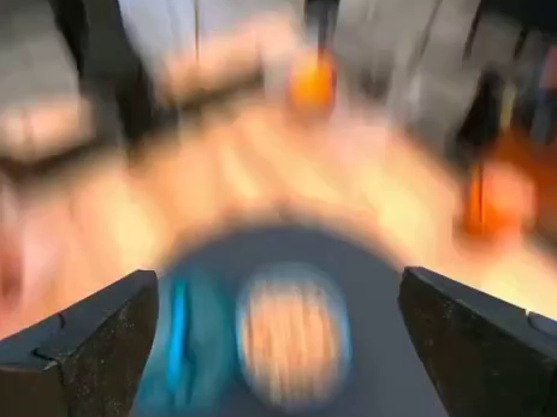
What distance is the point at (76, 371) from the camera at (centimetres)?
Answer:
6.1
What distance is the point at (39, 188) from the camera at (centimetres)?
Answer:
56.4
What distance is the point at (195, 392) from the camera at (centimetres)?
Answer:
41.1
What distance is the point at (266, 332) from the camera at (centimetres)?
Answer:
40.4
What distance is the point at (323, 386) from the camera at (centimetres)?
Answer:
42.3
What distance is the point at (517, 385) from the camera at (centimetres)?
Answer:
7.1
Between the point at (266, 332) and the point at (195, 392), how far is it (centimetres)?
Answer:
10.3
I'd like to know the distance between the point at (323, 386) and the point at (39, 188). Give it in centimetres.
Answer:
48.8
